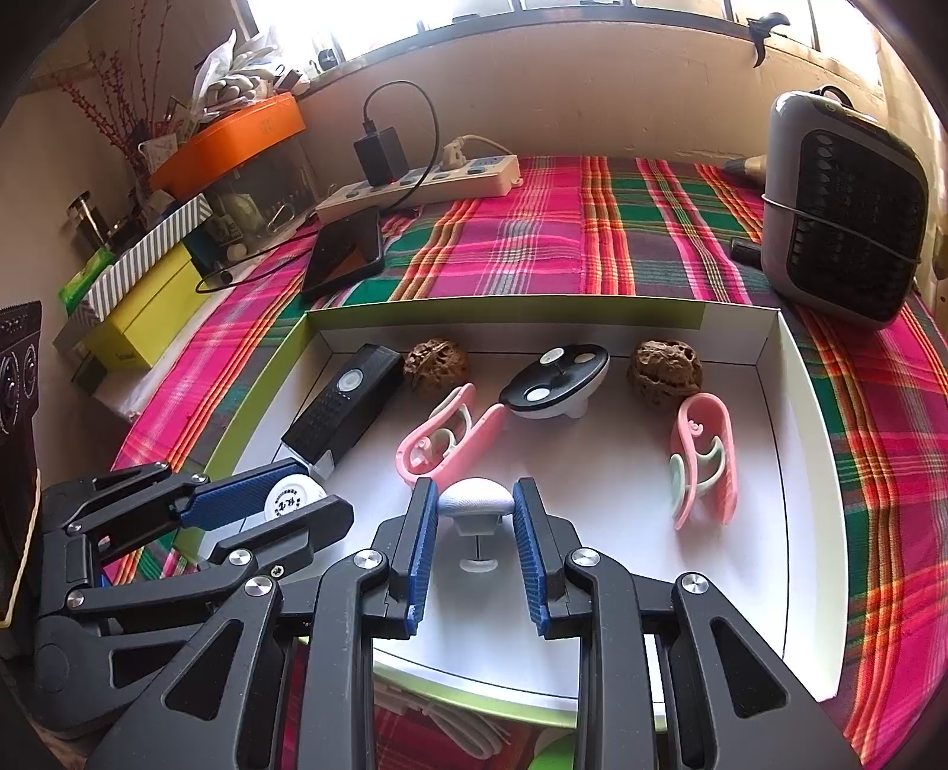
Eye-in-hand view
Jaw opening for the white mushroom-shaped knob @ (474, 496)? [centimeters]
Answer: ~2.0 centimeters
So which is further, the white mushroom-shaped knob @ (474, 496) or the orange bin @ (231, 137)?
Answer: The orange bin
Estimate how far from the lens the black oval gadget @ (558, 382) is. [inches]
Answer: ~5.3 inches
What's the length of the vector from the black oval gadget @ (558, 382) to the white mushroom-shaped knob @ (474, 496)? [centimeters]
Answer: ~5.3 centimeters
